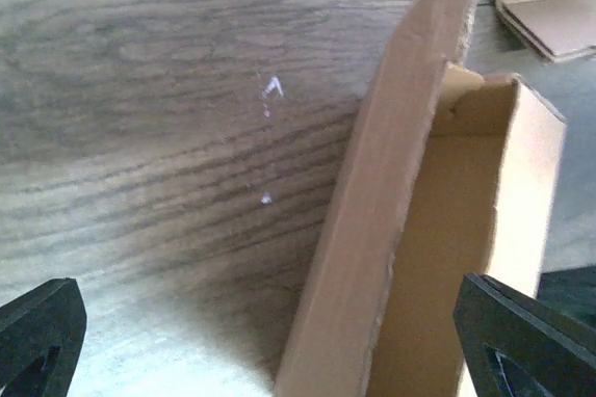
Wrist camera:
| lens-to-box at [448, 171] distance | 235 mm. |
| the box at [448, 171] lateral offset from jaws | Right: 104 mm. |
